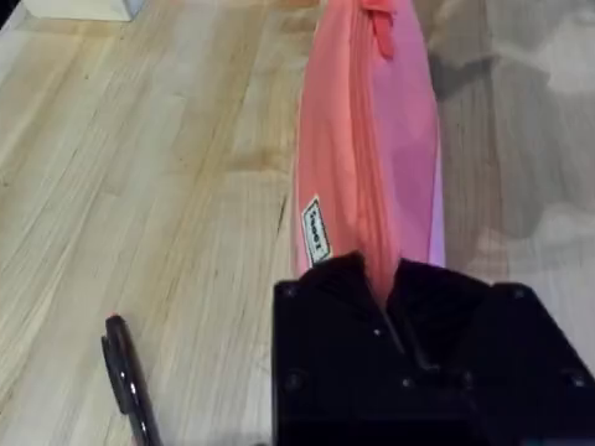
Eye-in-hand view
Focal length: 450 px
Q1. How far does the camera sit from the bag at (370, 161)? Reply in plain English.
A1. In camera coordinates, the bag at (370, 161) has a depth of 20 cm.

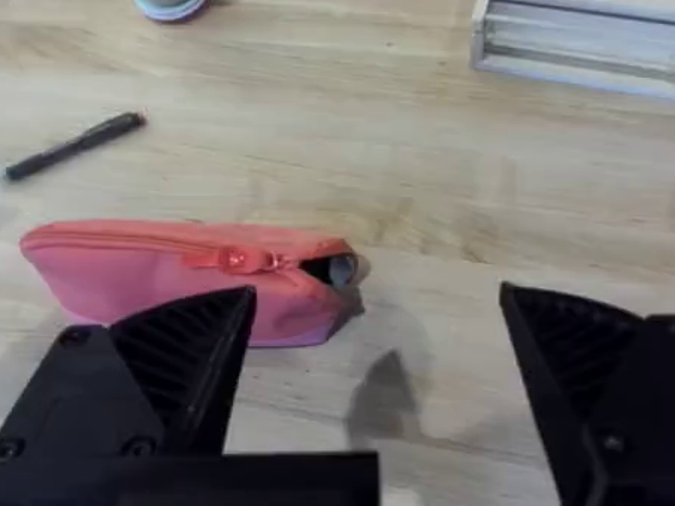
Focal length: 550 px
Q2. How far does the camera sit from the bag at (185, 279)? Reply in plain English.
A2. In camera coordinates, the bag at (185, 279) has a depth of 36 cm.

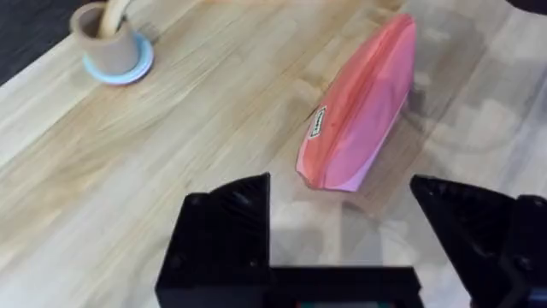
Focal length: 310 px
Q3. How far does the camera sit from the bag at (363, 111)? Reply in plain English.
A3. In camera coordinates, the bag at (363, 111) has a depth of 30 cm.

